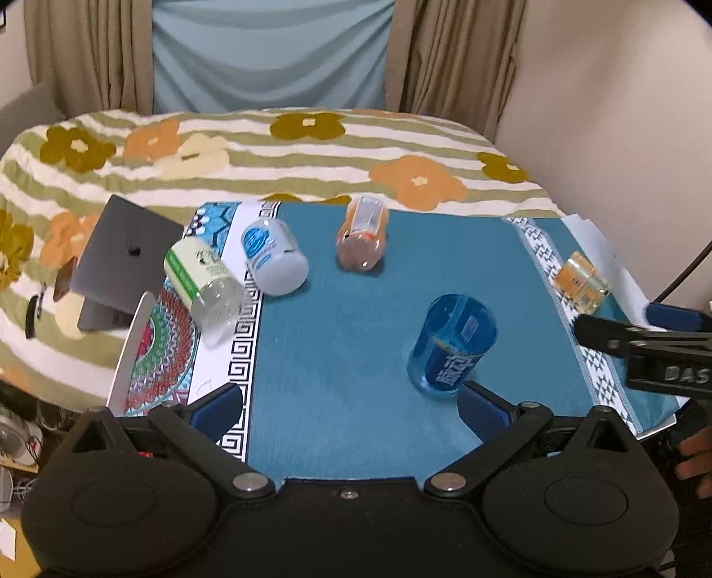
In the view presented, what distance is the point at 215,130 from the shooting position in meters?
1.01

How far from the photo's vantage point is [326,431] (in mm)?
283

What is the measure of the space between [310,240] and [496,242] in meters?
0.29

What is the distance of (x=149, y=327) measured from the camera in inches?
12.40

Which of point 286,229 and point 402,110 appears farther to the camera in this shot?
point 402,110

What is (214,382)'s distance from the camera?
0.30 meters

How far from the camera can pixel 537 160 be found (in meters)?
1.17

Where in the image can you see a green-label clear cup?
(204,280)

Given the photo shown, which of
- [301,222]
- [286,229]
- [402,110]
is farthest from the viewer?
[402,110]

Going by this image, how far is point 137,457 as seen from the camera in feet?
0.19

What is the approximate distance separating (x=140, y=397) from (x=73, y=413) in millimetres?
517

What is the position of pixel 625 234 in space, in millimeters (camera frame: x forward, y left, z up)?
(785, -837, 184)

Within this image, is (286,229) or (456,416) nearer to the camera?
(456,416)

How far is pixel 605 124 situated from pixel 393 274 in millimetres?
1007

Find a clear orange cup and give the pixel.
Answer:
(581, 283)

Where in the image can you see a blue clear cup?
(451, 346)

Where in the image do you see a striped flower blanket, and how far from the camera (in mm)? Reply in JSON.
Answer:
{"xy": [312, 164], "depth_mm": 935}

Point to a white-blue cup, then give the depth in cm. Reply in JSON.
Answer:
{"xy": [274, 257], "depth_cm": 33.7}

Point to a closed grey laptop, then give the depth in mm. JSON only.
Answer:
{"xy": [121, 262], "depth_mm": 539}

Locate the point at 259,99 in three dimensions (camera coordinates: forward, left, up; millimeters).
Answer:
(1402, 461, 930)

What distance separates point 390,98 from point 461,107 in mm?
356

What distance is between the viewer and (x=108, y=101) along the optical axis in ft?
3.40

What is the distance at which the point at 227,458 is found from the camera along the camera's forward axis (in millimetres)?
65
